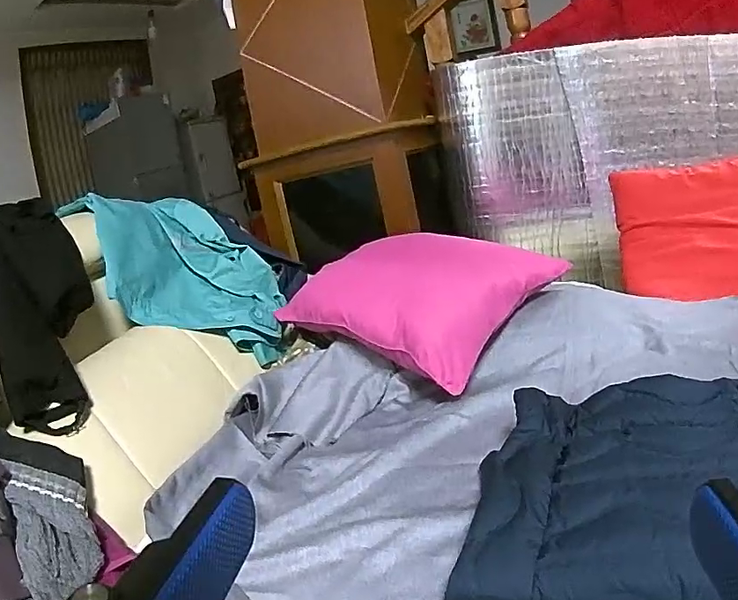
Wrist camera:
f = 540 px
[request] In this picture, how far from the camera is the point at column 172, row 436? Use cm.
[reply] about 76.6 cm
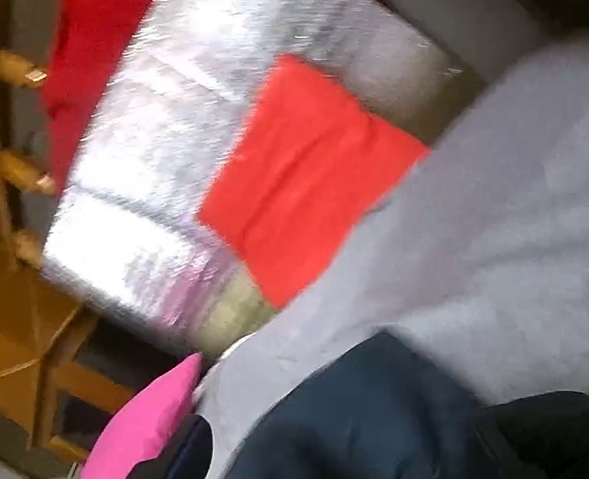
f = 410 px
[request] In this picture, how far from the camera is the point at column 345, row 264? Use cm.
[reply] about 58.1 cm
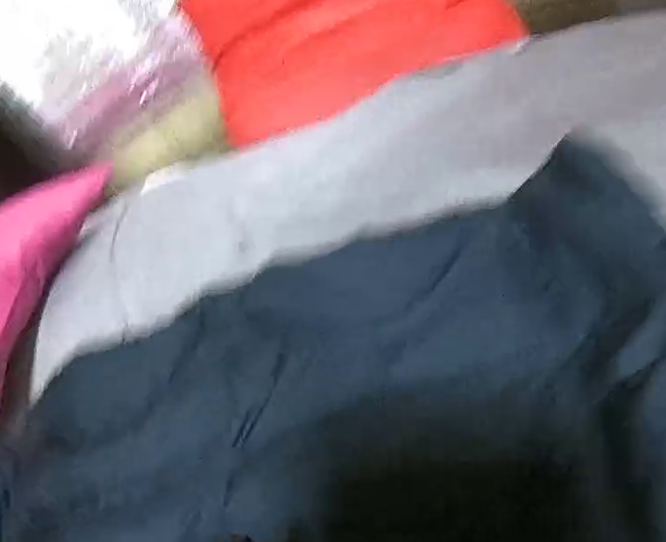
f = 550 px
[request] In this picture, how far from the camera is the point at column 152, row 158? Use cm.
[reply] about 97.2 cm
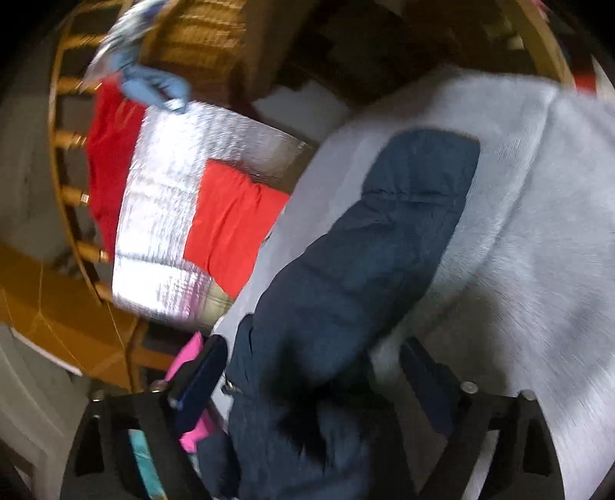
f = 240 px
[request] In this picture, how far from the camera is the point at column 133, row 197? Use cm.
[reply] about 67.8 cm
